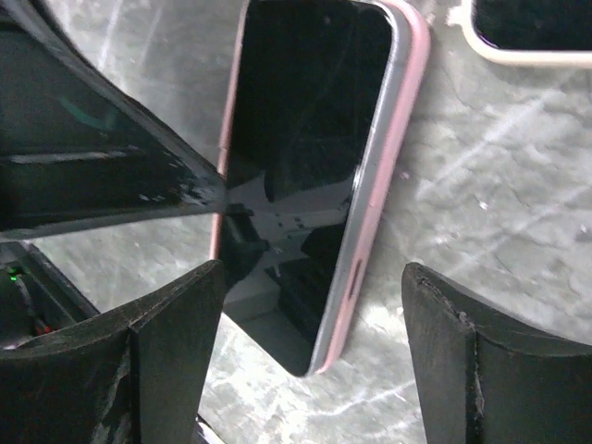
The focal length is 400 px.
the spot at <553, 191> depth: 11.5 centimetres
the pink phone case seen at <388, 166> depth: 13.5 centimetres
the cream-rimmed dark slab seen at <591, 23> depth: 9.3 centimetres
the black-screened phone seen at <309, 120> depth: 14.1 centimetres
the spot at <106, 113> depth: 13.7 centimetres
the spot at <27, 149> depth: 12.9 centimetres
